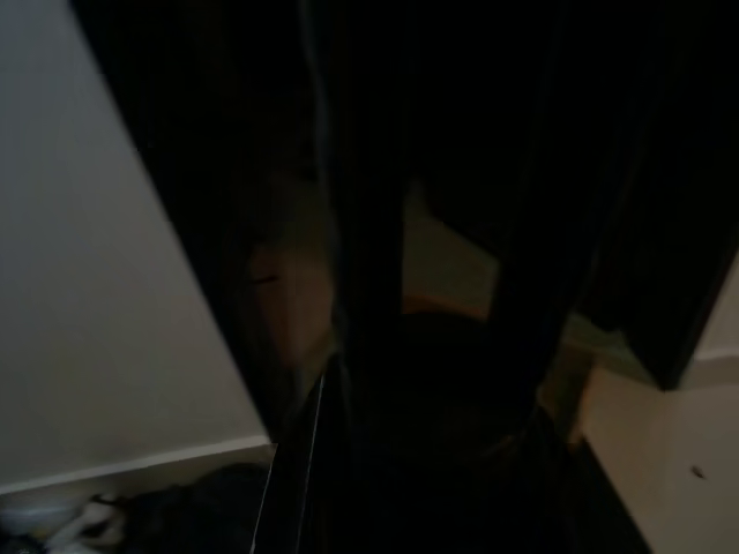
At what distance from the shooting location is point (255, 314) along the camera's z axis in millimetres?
805

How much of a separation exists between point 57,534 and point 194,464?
253mm

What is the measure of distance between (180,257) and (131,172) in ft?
0.42

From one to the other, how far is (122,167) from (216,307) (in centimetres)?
23.0

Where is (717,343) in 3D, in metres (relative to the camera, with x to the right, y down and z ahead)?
(0.670, 0.135, 0.880)

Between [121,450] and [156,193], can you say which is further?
[121,450]

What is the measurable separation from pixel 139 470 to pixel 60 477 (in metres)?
0.14

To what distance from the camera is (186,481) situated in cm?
90.4

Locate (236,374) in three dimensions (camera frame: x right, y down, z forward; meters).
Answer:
(-0.217, 0.171, 0.781)

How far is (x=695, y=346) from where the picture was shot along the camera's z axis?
0.86 m

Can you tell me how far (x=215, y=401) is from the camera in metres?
0.81

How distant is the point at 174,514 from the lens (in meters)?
0.86

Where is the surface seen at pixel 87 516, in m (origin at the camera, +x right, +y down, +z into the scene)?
(-0.507, 0.445, 0.851)

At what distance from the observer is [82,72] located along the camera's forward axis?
1.591 ft

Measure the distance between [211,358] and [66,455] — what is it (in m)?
0.35

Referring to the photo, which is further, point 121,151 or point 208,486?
point 208,486

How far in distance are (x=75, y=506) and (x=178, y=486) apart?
181mm

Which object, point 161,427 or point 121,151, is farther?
point 161,427

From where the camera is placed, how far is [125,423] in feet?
2.65

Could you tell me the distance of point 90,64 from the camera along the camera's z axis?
0.48m

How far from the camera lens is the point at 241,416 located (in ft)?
2.75
